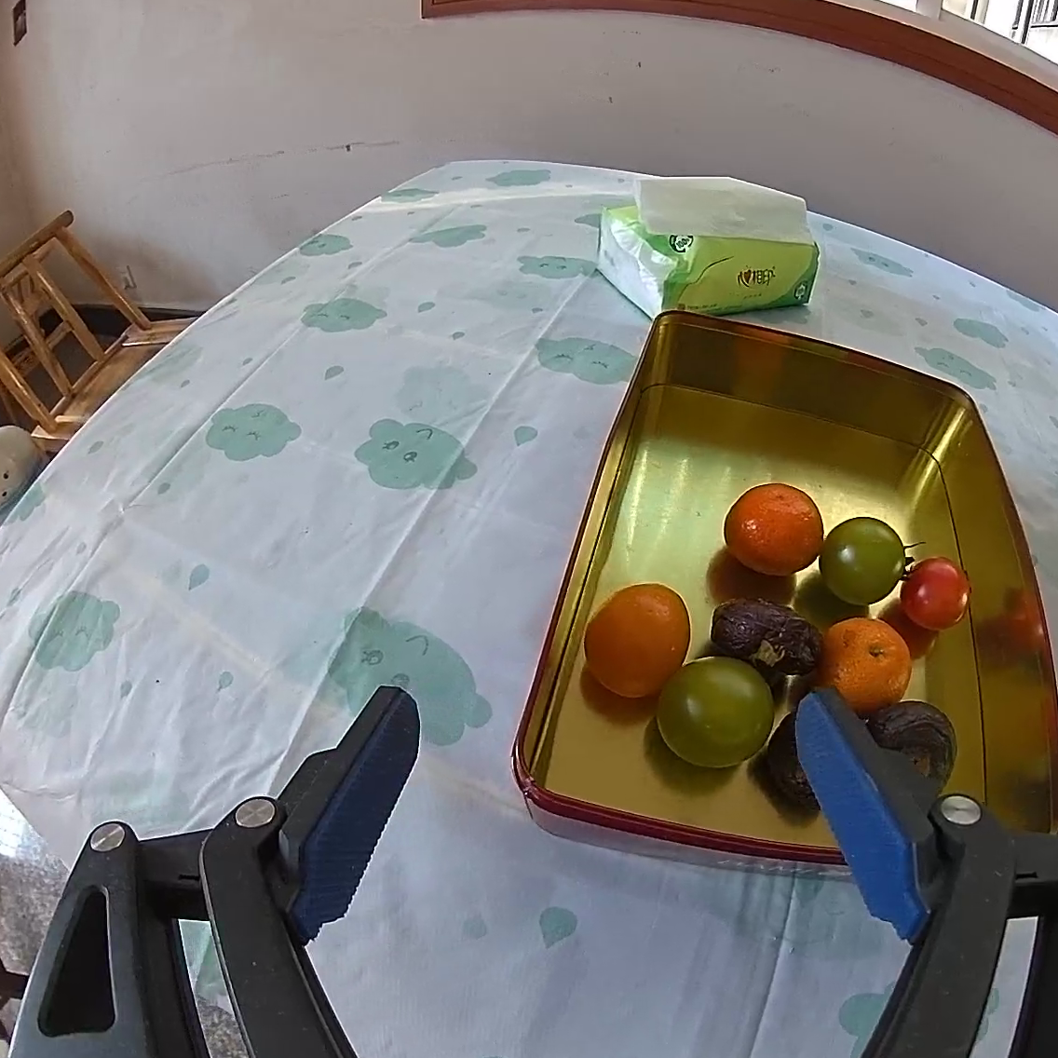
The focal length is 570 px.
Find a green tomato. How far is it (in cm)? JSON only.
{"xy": [712, 704], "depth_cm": 16.9}
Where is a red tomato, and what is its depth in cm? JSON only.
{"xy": [935, 586], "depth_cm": 20.9}
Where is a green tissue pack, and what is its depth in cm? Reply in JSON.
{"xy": [697, 266], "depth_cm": 33.0}
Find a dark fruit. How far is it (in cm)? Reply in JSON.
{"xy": [759, 632], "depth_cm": 18.2}
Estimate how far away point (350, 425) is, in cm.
28.0
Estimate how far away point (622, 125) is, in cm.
70.9
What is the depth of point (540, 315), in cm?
35.4
